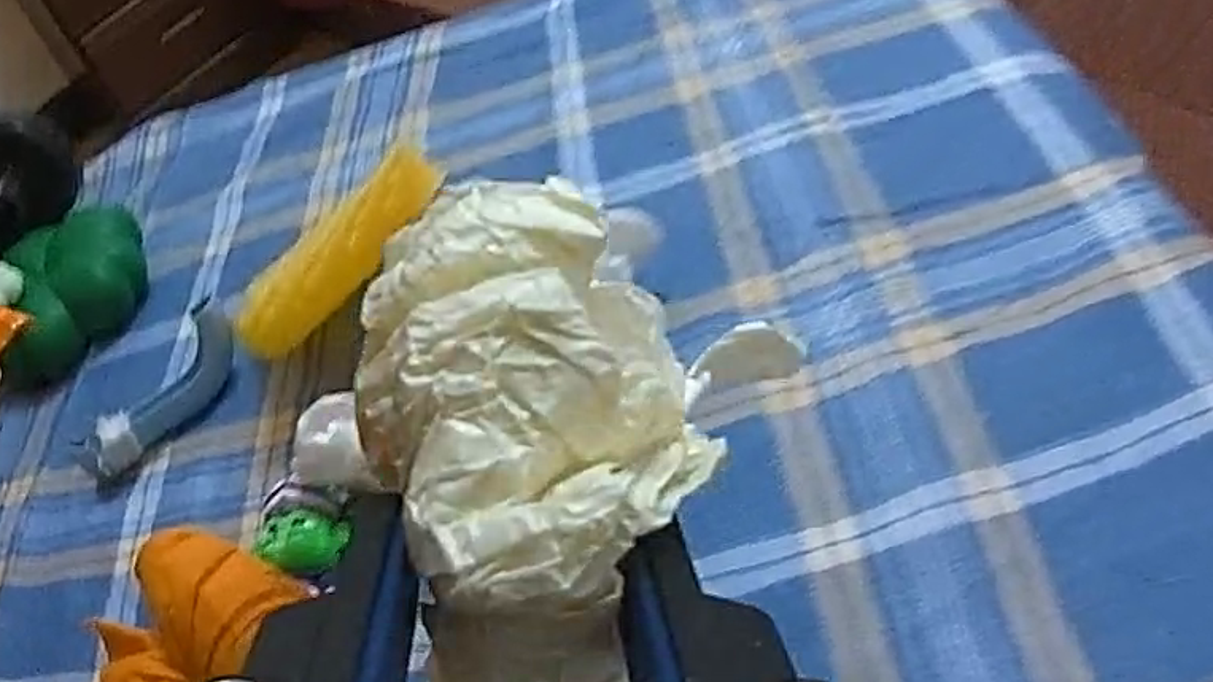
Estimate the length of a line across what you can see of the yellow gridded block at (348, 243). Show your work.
Physical span ≈ 7.5 cm
Opposite edges: (245, 347), (429, 163)
Span in the image = √((429 - 245)² + (347 - 163)²) = 260 px
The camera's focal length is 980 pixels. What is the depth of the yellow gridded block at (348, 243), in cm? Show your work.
Distance = focal length × physical span / span in the image = 980 × 7.5 / 260 = 28.3 cm
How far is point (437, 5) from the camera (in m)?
1.416
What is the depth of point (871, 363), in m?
0.234
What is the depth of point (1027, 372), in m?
0.213
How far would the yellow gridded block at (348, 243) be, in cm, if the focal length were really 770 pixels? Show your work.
Distance = focal length × physical span / span in the image = 770 × 7.5 / 260 = 22.2 cm
